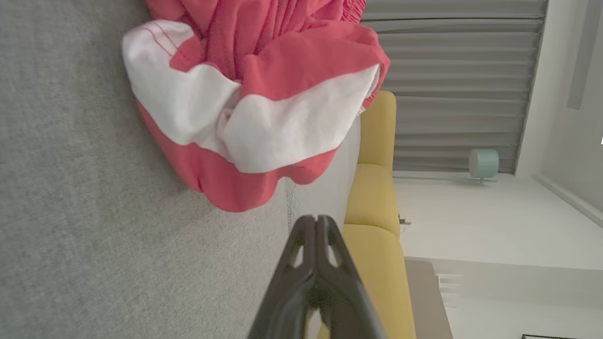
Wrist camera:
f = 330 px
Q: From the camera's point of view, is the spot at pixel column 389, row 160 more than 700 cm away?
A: No
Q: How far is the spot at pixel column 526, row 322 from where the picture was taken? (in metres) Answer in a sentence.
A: The z-distance from the camera to the spot at pixel column 526, row 322 is 1.701 m.
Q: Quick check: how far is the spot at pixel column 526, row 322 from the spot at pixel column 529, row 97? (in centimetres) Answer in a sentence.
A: The straight-line distance between the spot at pixel column 526, row 322 and the spot at pixel column 529, row 97 is 252.4 cm.
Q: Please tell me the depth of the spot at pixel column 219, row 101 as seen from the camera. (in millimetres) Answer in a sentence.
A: The spot at pixel column 219, row 101 sits 148 mm from the camera.
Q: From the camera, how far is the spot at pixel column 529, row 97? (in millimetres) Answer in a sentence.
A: The spot at pixel column 529, row 97 lies at roughly 3301 mm from the camera.
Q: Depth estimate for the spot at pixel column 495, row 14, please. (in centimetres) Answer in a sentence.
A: The camera sees the spot at pixel column 495, row 14 at a depth of 321.5 cm.
